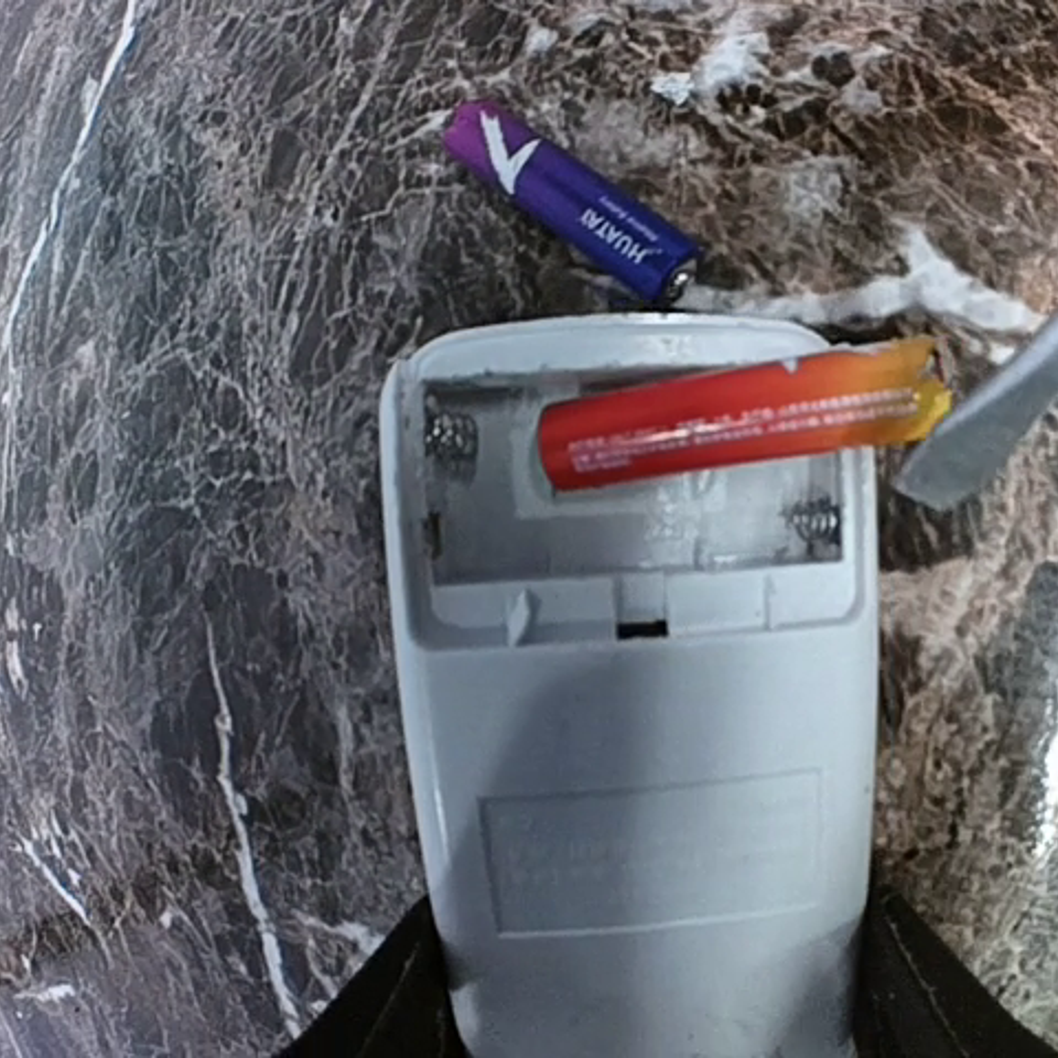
Prompt: Give an estimate of the distance between the purple battery @ (576, 203) and the red battery @ (728, 422). In cm, please. Just the number.
Response: 3.8

Prompt: Find the distance between the purple battery @ (576, 203) and the camera. In cm, please. Just the number.
Response: 9.0

Prompt: How long is the red battery @ (728, 422), as best you can tell? In cm, please. Just the number.
Response: 4.3

Prompt: the depth at the remote @ (642, 752)? In cm, please. Just the number.
Response: 7.8

